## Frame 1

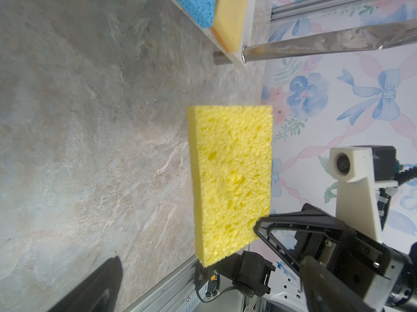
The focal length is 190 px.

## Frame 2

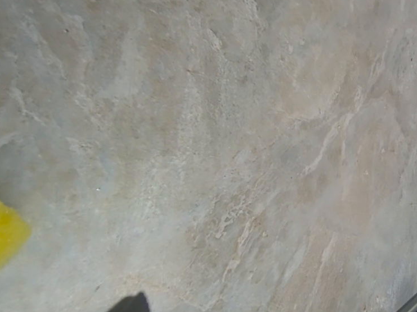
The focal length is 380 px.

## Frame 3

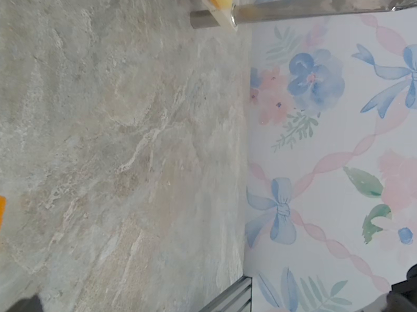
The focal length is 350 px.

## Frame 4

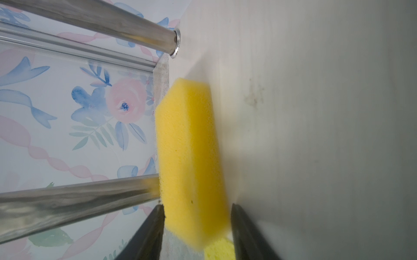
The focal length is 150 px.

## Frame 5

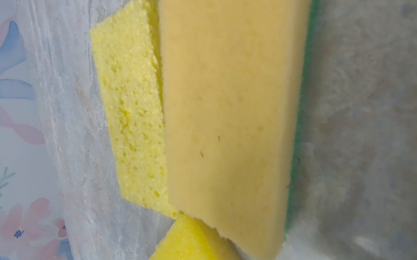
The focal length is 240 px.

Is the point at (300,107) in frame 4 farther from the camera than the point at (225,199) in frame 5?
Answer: no
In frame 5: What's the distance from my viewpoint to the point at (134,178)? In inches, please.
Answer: 7
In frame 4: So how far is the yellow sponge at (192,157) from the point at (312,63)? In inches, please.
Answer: 3
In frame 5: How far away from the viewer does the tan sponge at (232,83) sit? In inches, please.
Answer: 4
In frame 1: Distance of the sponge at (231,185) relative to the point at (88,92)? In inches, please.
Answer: 7
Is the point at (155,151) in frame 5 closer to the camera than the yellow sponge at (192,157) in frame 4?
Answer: no
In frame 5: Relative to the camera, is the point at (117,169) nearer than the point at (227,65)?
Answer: no
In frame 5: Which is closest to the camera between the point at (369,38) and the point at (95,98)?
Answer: point at (369,38)
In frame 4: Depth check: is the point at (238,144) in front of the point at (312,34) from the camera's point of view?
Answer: no
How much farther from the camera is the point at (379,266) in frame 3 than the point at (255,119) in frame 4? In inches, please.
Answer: 27
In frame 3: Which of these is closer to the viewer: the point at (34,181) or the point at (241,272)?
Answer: point at (34,181)
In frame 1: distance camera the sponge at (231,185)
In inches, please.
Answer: 6
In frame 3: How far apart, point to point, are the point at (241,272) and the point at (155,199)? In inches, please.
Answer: 16
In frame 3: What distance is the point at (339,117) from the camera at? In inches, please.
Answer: 32
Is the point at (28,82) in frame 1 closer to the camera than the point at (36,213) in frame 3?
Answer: yes
